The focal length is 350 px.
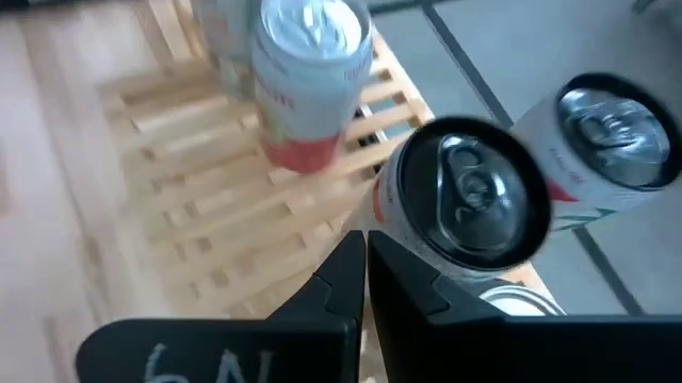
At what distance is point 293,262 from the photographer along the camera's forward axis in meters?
0.24

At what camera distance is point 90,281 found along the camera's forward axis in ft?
1.20

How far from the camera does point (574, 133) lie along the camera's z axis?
0.13 m

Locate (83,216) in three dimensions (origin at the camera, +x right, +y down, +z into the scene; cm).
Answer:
(-28.9, 3.2, 38.8)

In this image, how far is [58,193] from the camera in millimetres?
392

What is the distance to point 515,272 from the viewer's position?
0.27 m

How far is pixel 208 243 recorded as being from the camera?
0.24m

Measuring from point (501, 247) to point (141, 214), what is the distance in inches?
9.06

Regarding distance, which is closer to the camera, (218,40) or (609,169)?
(609,169)

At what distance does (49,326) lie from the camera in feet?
1.13

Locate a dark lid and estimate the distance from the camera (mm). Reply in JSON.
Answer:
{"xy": [468, 202], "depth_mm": 110}

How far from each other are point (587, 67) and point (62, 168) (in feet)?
7.65

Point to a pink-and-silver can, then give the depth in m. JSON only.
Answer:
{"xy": [309, 79], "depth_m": 0.168}

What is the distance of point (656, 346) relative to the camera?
3.5cm

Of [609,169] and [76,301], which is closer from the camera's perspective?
[609,169]

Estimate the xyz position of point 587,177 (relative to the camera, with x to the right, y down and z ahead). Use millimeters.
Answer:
(92, -4, 127)

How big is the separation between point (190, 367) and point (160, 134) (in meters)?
0.26

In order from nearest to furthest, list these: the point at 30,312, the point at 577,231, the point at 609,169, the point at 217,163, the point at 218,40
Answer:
the point at 609,169
the point at 218,40
the point at 217,163
the point at 30,312
the point at 577,231

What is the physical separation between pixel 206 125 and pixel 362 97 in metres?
0.14
